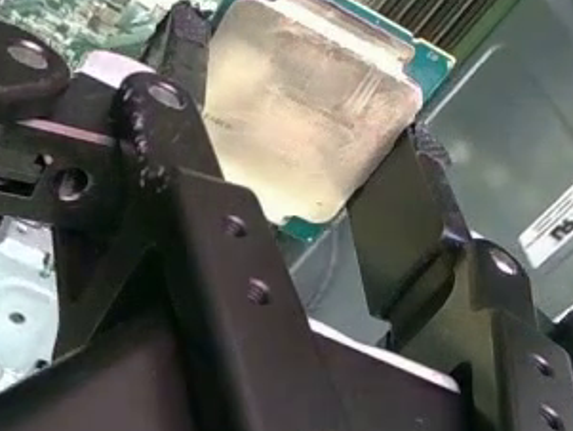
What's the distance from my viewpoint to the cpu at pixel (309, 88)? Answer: approximately 0.141 m
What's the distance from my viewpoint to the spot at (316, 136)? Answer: approximately 0.148 m
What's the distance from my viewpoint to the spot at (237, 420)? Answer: approximately 0.065 m
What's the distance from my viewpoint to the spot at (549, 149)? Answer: approximately 0.263 m
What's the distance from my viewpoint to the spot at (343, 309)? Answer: approximately 0.332 m
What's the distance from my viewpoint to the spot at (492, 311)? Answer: approximately 0.104 m
